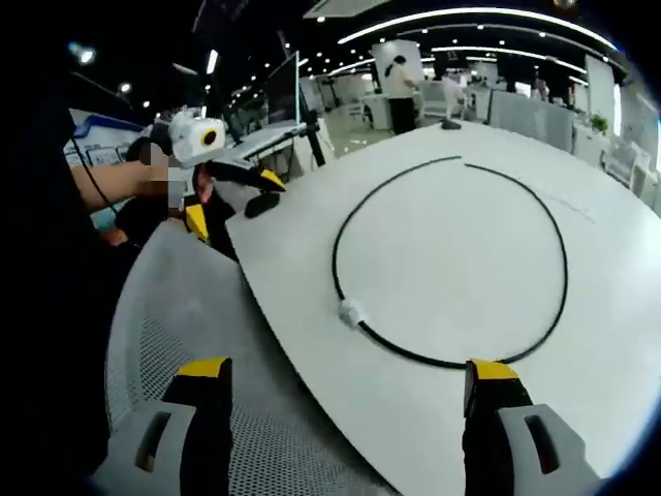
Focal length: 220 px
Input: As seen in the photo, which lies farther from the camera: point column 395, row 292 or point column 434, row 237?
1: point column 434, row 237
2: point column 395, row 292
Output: 1
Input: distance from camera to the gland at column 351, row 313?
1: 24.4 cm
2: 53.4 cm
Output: 1
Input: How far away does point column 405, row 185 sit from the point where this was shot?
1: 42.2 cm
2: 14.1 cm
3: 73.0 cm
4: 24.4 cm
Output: 1
